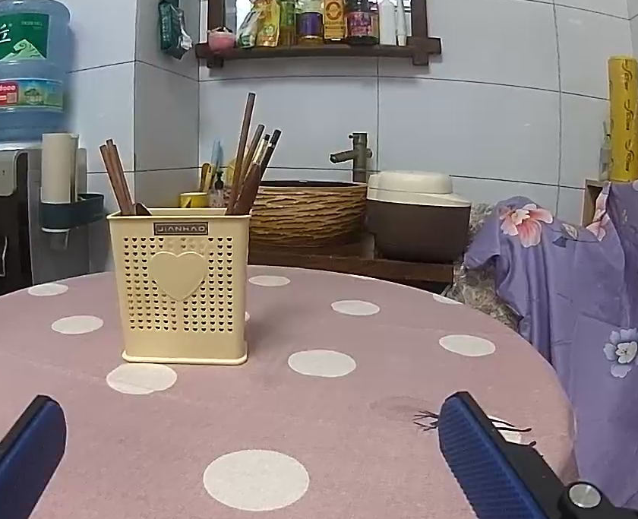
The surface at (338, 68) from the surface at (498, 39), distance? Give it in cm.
roughly 52.7 centimeters
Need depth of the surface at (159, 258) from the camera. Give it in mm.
The surface at (159, 258) sits about 433 millimeters away.
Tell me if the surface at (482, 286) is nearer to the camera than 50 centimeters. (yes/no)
no
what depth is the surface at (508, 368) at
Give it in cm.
I'd estimate 47.8 centimeters.
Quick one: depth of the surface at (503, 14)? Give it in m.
Maybe 1.251 meters.
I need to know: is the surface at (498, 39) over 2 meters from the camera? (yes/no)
no
